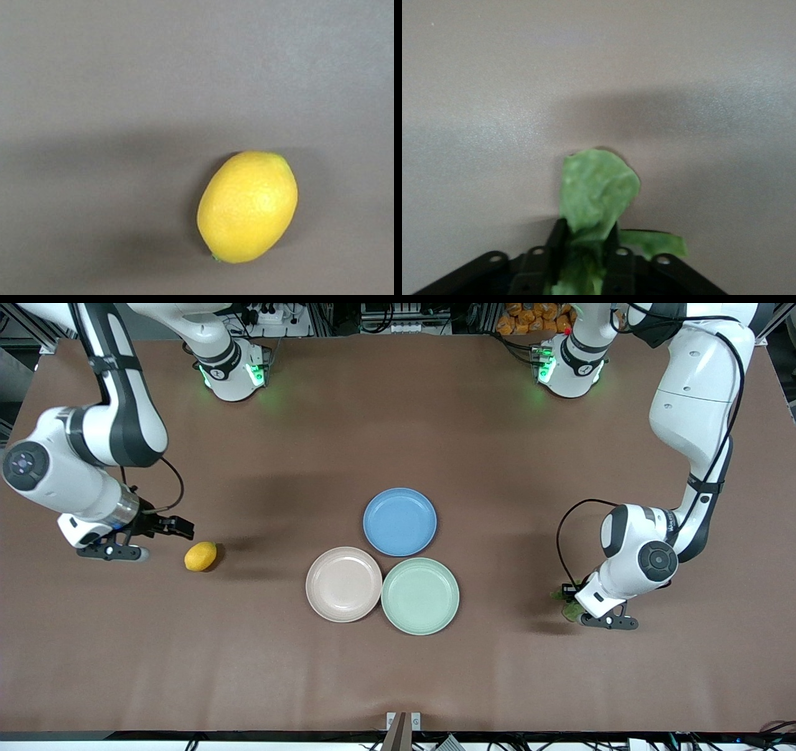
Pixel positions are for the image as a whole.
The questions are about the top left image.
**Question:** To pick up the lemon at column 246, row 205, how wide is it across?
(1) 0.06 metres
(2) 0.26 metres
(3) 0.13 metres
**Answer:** (1)

